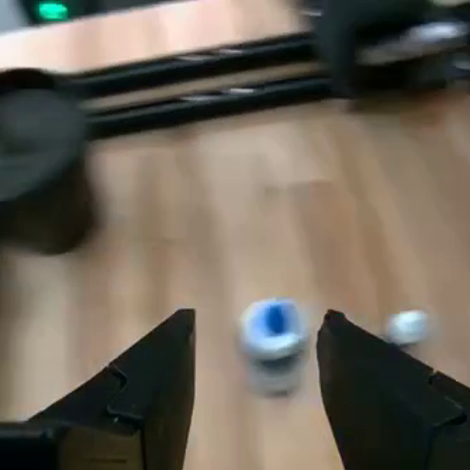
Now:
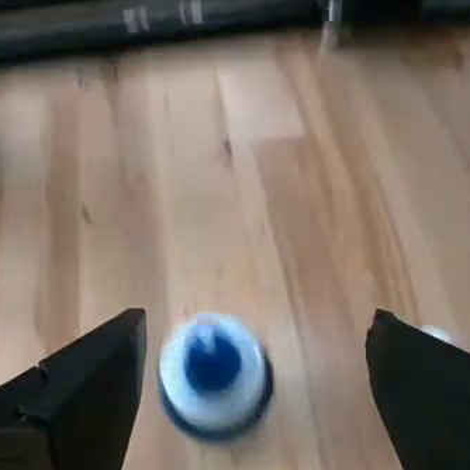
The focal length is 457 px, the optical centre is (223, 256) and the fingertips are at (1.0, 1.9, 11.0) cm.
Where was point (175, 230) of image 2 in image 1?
[234, 250]
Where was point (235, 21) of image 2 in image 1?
[270, 98]
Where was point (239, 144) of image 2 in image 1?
[277, 189]
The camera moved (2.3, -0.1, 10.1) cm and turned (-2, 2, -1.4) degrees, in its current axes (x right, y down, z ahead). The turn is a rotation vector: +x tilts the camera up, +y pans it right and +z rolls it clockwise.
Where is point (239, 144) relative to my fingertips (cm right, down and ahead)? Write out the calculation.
In image 1: (277, 189)
Lens distortion: small
Without the rotation = (277, 189) rotated by (2, -2, 1.4) degrees = (263, 174)
Shift in y = 174 − 144 = 30 px
Pixels from centre = 174 − 256 = -82 px
Depth = (focal length × move down − pixels from centre × move ahead) ÷ shift = (457 × (-0.1) − (-82) × 10.1) ÷ 30 = (-45.7 − (-828.2)) ÷ 30 = 782.5 ÷ 30 = 26.1 cm
Right of the camera = (x − centre x) × depth ÷ focal length = (239 − 223) × 26.1 ÷ 457 = 0.9 cm
Down from the camera = (y − centre y) × depth ÷ focal length = (144 − 256) × 26.1 ÷ 457 = -6.4 cm
From the fingertips = (right, down, depth) − fingertips = (0.9, -6.4, 26.1) − (1.0, 1.9, 11.0) = (-0.1, -8.3, 15.1) cm
Would the fingertips close on that exact spot? no
